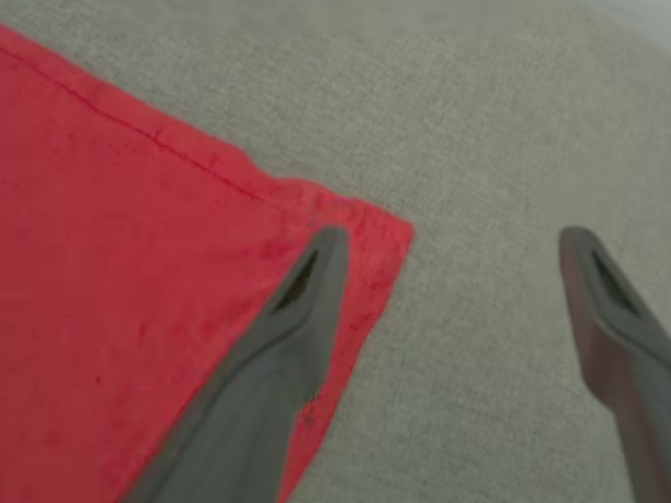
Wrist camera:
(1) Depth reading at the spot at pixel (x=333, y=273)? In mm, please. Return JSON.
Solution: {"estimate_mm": 102}
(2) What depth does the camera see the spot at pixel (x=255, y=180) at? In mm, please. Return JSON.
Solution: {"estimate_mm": 224}
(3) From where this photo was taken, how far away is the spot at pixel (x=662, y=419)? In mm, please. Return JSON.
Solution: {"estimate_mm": 63}
